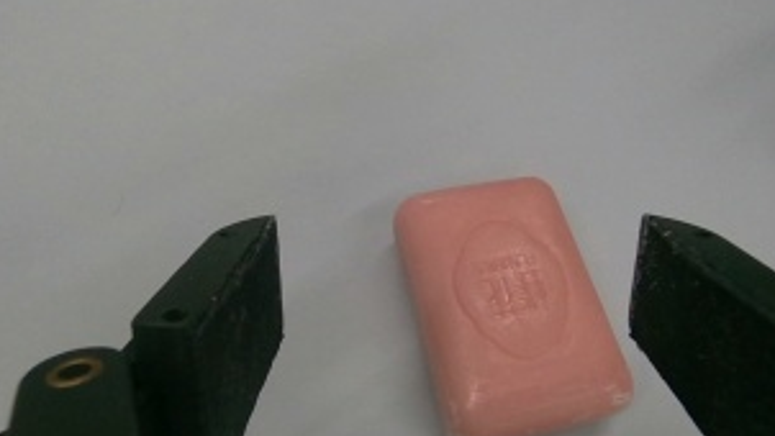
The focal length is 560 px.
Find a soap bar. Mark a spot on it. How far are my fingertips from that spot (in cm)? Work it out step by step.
Where the fingertips would meet: pixel (445, 257), depth ≈ 11.4 cm
Soap bar: pixel (532, 378), depth ≈ 14.8 cm
Forward = object depth - fingertip depth = 14.8 - 11.4 = 3.4 cm
Right of the fingertips ≈ 2.6 cm
Down from the fingertips ≈ 3.4 cm
Straight-line distance = √(forward² + right² + down²) = √(3.4² + 2.6² + 3.4²) = 5.5 cm
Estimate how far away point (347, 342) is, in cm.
18.0
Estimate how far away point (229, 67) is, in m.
0.235
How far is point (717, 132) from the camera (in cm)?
22.9
